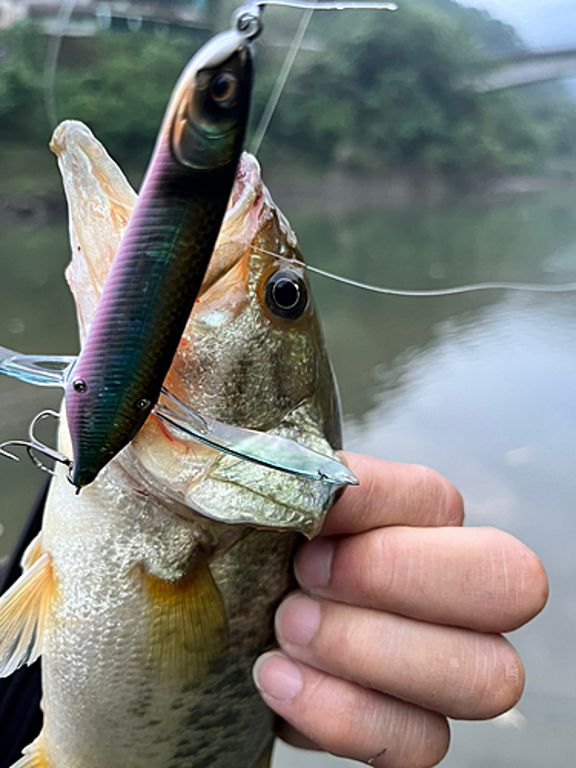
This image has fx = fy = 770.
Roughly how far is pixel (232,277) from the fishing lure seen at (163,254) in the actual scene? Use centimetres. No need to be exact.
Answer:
6
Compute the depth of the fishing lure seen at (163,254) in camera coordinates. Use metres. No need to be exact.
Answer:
0.12
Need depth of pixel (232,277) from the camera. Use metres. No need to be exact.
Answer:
0.18
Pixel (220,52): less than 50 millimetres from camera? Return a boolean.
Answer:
False
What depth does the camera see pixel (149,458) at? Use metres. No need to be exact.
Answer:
0.18
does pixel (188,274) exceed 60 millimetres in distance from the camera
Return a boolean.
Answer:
True
